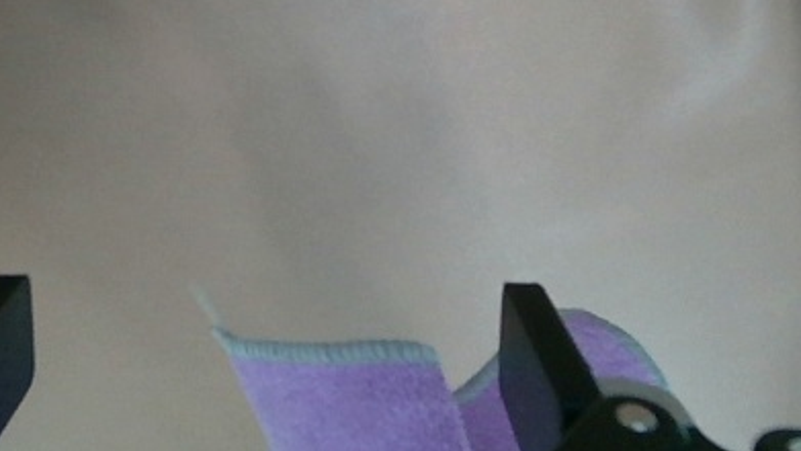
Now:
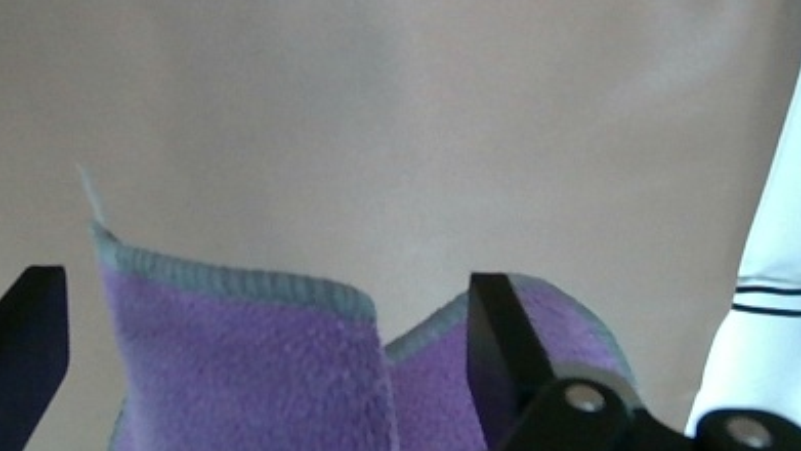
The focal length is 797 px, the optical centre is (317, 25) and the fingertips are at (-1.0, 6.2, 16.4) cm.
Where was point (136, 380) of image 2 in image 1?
[277, 437]
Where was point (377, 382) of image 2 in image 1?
[445, 407]
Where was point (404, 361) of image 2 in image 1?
[482, 391]
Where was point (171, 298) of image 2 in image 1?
[291, 372]
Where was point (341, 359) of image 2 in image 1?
[415, 395]
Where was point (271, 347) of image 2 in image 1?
[367, 394]
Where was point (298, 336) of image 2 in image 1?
[383, 384]
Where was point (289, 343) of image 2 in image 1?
[378, 389]
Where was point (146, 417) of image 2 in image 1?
out of view
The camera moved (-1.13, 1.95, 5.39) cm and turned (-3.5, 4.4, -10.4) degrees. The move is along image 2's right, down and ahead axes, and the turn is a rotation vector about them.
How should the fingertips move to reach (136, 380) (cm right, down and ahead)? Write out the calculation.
Match in image 1: (277, 437)
Lens distortion: small, but there's too little parallax to triangulate reliably
Depth: about 16.5 cm
Right of the camera = (x - centre x) * depth / focal length = (136 - 317) * 16.5 / 797 = -3.7 cm
Down from the camera = (y - centre y) * depth / focal length = (380 - 25) * 16.5 / 797 = 7.3 cm
Offset = (right, down, depth) - fingertips = (-3.7, 7.3, 16.5) - (-1.0, 6.2, 16.4) = (-2.7, 1.1, 0.1) cm
Between the fingers? maybe
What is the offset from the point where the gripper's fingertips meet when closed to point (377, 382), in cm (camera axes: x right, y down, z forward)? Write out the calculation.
Match in image 1: (445, 407)
Lens distortion: small
Corrected for the turn = (445, 407) rotated by (3.5, -4.4, 10.4) degrees = (316, 358)
Shift in x = 316 - 377 = -61 px
Pixels from centre = 316 - 317 = -1 px
Depth = (focal length * move right - pixels from centre * move ahead) / shift = (797 * (-1.13) - (-1) * 5.39) / (-61) = (-900.61 - (-5.39)) / (-61) = -895.22 / (-61) = 14.7 cm
Right of the camera = (x - centre x) * depth / focal length = (377 - 317) * 14.7 / 797 = 1.1 cm
Down from the camera = (y - centre y) * depth / focal length = (382 - 25) * 14.7 / 797 = 6.6 cm
Offset = (right, down, depth) - fingertips = (1.1, 6.6, 14.7) - (-1.0, 6.2, 16.4) = (2.1, 0.4, -1.7) cm
Between the fingers? maybe
